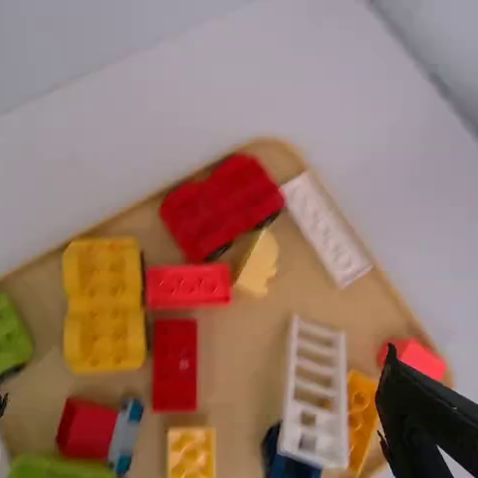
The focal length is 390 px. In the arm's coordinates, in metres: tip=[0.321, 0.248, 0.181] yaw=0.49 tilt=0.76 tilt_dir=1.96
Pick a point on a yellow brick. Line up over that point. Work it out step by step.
Yellow brick: at (189, 453)
Spot straight below the gripper: (164, 370)
Offset right in the picture ~ 0.019 m
Offset up in the picture ~ -0.054 m
Picture right, in the arm's axes = (cos(yaw), sin(yaw)) = (cos(0.49), sin(0.49)) = (0.882, 0.471)
Picture up, in the arm's axes = (-sin(yaw), cos(yaw)) = (-0.471, 0.882)
Move = offset right * picture right + offset up * picture up = 0.019 * (0.882, 0.471) + (-0.054) * (-0.471, 0.882) = (0.042, -0.039) m
Goal = tip + move = (0.321, 0.248) + (0.042, -0.039) = (0.363, 0.209) m
Distance to move = sqrt(0.042**2 + (-0.039)**2) = 0.057 m
Lined up already (within 0.02 m)? 0.057 >= 0.02, so no
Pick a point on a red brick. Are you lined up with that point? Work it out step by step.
Red brick: at (176, 365)
Spot straight below the gripper: (164, 370)
Offset right in the picture ~ 0.009 m
Offset up in the picture ~ 0.003 m
Picture right, in the arm's axes = (cos(yaw), sin(yaw)) = (cos(0.49), sin(0.49)) = (0.882, 0.471)
Picture up, in the arm's axes = (-sin(yaw), cos(yaw)) = (-0.471, 0.882)
Move = offset right * picture right + offset up * picture up = 0.009 * (0.882, 0.471) + 0.003 * (-0.471, 0.882) = (0.007, 0.007) m
Goal = tip + move = (0.321, 0.248) + (0.007, 0.007) = (0.328, 0.255) m
Distance to move = sqrt(0.007**2 + 0.007**2) = 0.010 m
Lined up (within 0.02 m)? 0.010 < 0.02, so yes
